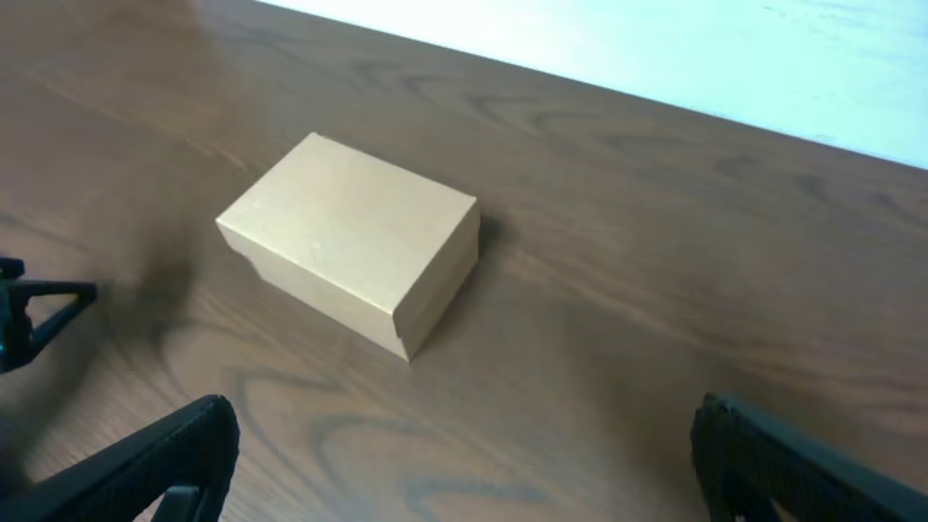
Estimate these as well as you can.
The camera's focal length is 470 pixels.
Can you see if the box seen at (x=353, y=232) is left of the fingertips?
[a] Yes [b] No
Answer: a
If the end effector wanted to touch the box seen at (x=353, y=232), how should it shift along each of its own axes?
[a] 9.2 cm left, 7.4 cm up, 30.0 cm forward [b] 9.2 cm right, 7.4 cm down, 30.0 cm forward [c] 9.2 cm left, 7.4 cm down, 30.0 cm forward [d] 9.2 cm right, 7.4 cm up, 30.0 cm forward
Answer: c
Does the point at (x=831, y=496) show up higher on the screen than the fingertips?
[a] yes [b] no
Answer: b
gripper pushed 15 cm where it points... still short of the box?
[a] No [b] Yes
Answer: b
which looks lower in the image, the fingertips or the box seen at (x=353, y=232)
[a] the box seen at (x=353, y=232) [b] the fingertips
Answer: b
